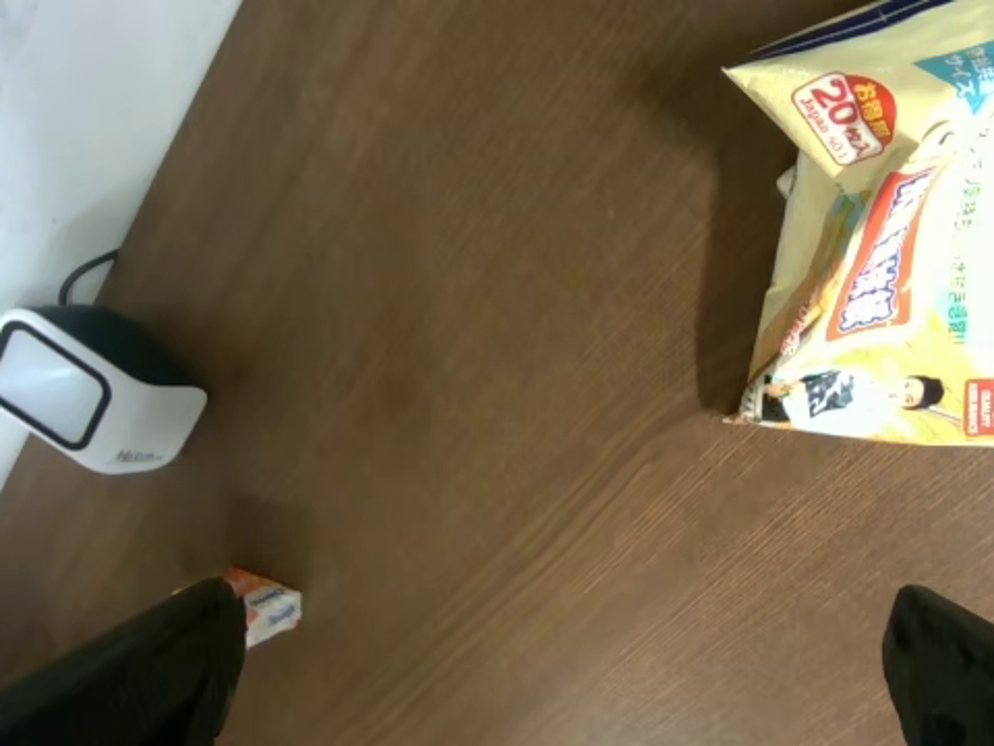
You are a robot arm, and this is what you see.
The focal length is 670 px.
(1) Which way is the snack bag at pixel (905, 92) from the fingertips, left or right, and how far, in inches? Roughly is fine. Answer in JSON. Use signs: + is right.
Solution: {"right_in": 5}
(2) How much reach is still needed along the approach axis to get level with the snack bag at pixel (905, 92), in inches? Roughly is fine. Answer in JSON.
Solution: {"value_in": 7}
